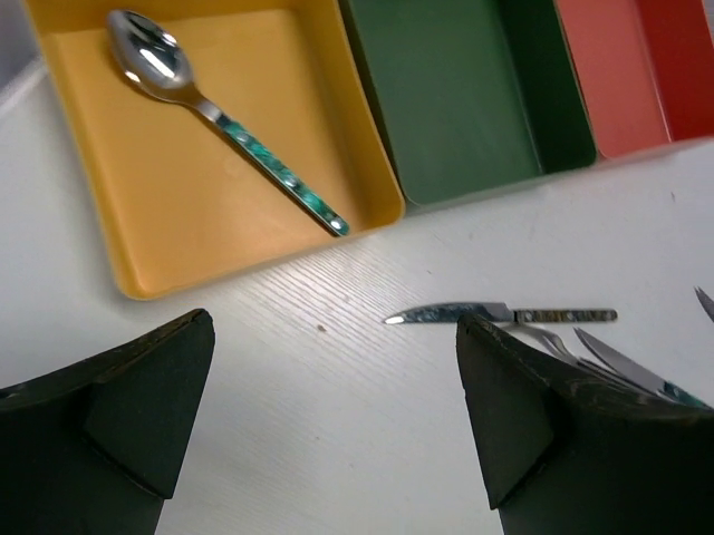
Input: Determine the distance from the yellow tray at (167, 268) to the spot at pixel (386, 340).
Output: about 169 mm
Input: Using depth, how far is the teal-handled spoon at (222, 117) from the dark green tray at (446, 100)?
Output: about 193 mm
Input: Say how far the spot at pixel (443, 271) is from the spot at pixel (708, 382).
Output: about 328 mm
